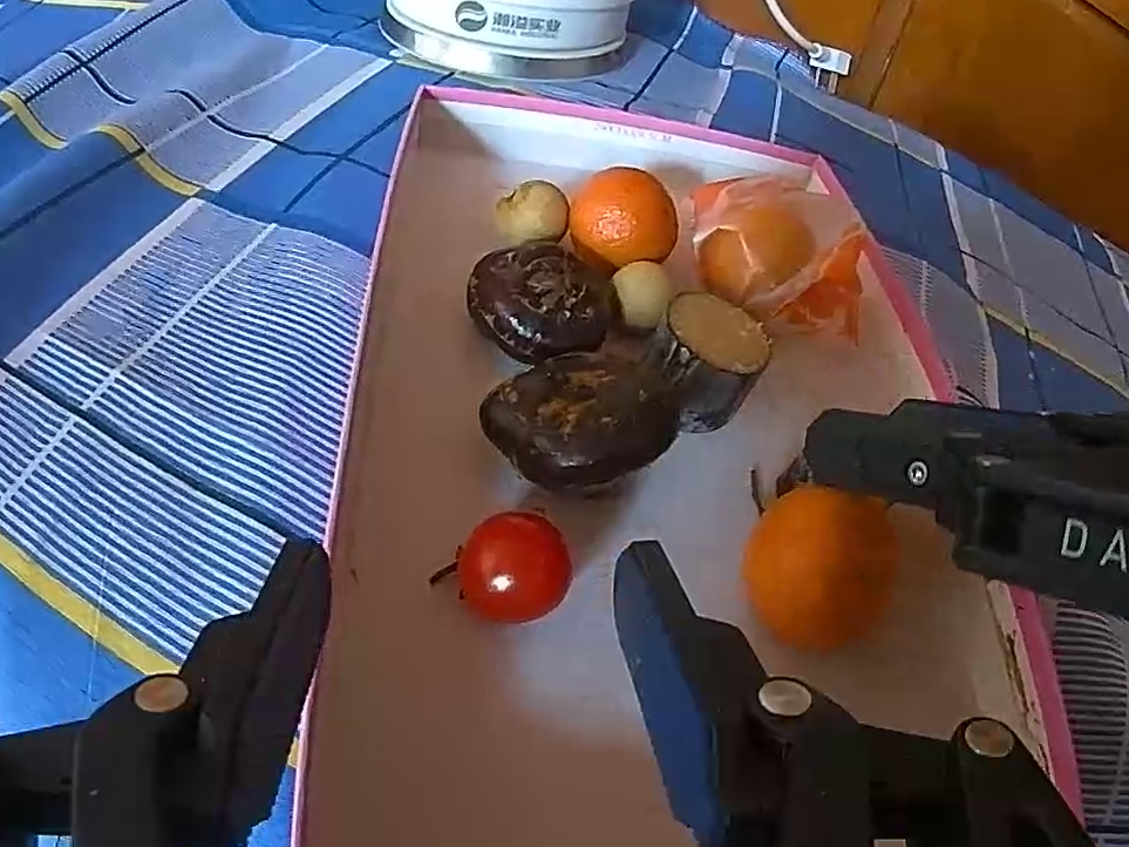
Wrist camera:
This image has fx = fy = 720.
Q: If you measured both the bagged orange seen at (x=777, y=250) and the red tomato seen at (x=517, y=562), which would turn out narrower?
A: The red tomato
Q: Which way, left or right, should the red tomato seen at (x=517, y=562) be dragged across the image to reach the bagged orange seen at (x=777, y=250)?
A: Right
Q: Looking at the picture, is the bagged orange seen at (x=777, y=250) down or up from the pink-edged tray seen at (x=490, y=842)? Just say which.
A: Up
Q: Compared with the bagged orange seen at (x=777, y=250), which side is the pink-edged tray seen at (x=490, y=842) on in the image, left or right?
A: Left
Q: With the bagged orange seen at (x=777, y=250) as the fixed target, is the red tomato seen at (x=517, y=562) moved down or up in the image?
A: Up
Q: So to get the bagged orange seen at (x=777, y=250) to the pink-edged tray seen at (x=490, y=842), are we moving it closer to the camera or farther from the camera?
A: Closer
